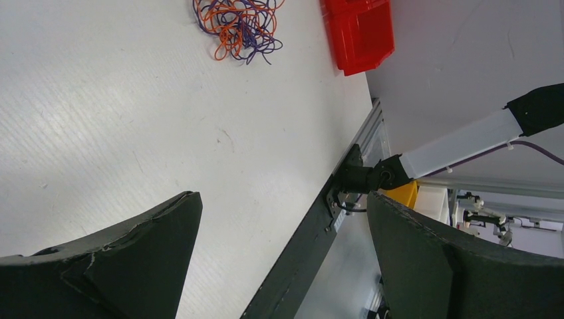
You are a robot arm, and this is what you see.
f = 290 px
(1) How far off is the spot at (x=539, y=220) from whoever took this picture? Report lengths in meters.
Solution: 2.665 meters
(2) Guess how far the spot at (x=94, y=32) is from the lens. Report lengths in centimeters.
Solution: 25.1 centimeters
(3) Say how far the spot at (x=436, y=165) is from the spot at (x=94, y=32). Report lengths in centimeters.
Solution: 53.8 centimeters
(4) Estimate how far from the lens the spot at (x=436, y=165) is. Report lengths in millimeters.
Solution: 528 millimeters
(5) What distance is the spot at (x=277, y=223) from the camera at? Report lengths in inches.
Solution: 18.8 inches
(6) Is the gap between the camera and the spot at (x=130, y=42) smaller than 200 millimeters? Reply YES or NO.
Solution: NO
